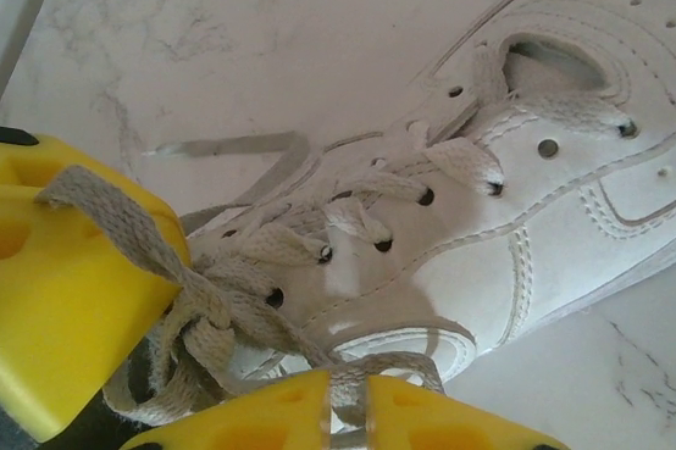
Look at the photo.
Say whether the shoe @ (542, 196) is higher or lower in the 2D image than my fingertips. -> The shoe @ (542, 196) is higher in the 2D image.
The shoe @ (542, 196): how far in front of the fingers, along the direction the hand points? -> Estimated 2.1 cm.
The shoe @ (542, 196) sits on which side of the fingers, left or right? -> Right, judging by the image.
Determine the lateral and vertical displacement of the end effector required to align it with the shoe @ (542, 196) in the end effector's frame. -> Move the gripper 3.9 cm right and 3.4 cm up.
